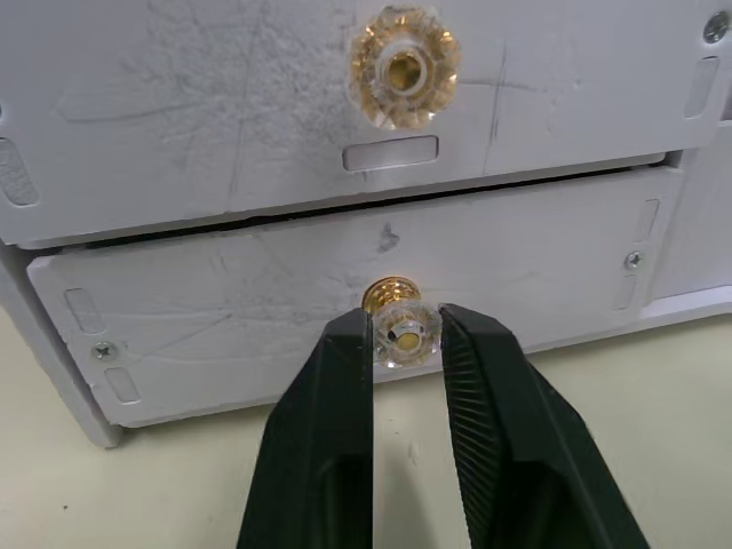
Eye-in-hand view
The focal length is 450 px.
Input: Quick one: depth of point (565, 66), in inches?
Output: Around 3.6 inches.
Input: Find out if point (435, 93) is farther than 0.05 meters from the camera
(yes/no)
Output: Yes.
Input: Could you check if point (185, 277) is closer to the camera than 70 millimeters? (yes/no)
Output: No.
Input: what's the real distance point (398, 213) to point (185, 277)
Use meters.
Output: Around 0.049 meters.
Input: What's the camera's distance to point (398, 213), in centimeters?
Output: Around 10.1 centimeters.
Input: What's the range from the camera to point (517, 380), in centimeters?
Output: Around 6.8 centimeters.
